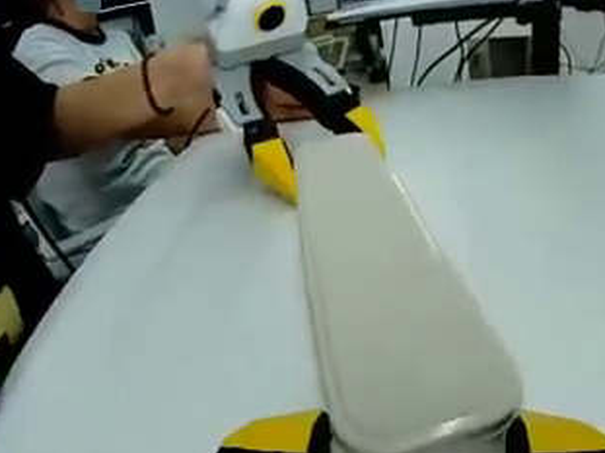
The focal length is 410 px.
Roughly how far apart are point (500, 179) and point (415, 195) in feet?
0.189

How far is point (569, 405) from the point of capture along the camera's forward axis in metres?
0.105

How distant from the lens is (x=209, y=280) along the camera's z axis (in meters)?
0.228

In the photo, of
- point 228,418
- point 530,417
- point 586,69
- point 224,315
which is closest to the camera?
point 530,417

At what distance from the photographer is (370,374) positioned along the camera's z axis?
112 millimetres

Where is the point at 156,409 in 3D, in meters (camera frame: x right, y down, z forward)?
(-0.067, 0.076, 0.157)

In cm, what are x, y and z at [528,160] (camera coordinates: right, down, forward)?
(15.6, -4.8, 25.4)

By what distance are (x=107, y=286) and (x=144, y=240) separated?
54mm

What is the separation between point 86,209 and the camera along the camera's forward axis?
2.390 feet

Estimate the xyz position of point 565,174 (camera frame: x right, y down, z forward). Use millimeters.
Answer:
(169, -36, 226)

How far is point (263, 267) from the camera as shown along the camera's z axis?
225mm

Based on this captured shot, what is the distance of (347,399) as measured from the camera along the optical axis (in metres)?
0.107

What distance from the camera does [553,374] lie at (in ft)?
0.384

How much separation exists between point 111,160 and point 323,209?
65.0 centimetres

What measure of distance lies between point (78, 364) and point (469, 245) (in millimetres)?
221

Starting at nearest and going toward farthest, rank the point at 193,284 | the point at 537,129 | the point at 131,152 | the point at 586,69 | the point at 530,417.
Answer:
the point at 530,417
the point at 193,284
the point at 537,129
the point at 131,152
the point at 586,69

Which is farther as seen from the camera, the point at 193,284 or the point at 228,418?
the point at 193,284

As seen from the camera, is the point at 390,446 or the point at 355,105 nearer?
the point at 390,446

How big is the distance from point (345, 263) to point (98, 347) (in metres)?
0.150

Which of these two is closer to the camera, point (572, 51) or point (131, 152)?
point (131, 152)

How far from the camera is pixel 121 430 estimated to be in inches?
5.93

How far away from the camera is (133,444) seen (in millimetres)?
143
